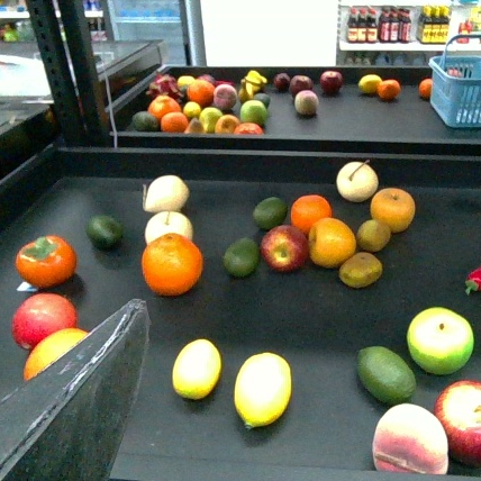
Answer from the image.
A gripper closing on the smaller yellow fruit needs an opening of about 59 mm.
